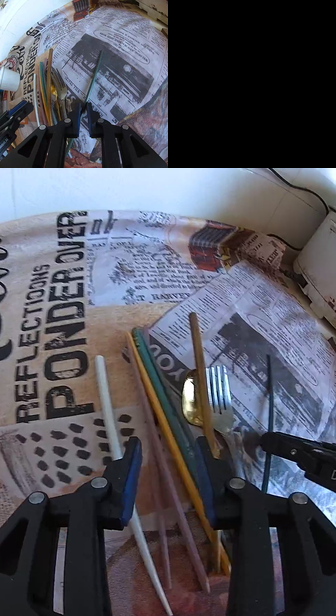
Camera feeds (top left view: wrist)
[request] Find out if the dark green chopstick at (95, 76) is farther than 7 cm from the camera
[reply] yes
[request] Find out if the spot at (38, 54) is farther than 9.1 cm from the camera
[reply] yes
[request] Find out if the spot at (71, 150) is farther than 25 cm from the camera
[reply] no
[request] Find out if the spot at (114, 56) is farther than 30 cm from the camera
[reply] no
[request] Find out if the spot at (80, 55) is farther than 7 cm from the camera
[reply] yes
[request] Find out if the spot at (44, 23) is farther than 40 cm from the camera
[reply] no
